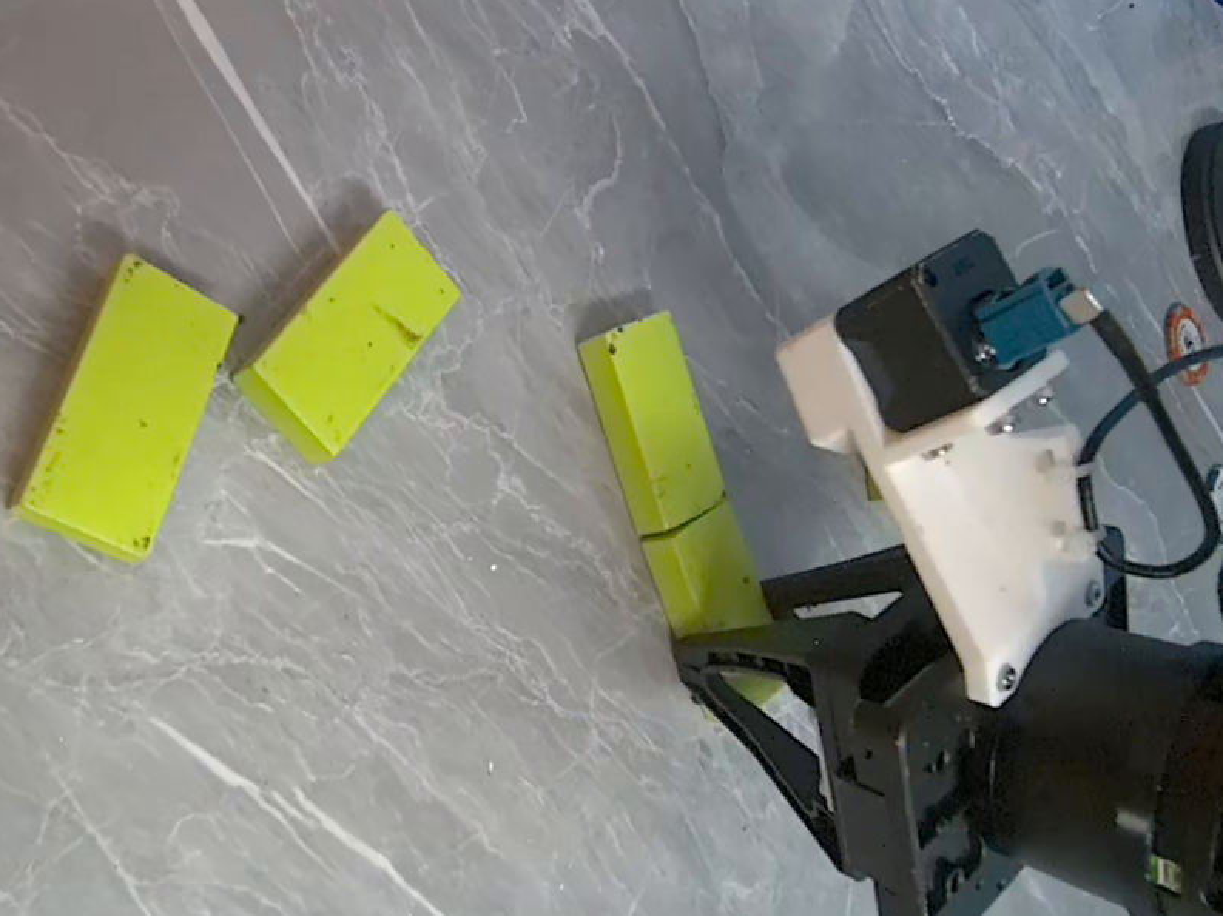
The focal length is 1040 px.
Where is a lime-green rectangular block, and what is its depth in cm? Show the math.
Position in the image: (639, 375)
Edge pixels: (623, 325), (685, 524)
Size in pixels = √((685 − 623)² + (524 − 325)²) = 208 px
Physical size ≈ 6.0 cm
Depth = focal length × physical size ÷ size in pixels = 1040 × 6.0 ÷ 208 = 30.0 cm
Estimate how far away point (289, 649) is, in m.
0.261
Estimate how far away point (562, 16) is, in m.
0.336
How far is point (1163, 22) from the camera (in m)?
0.579
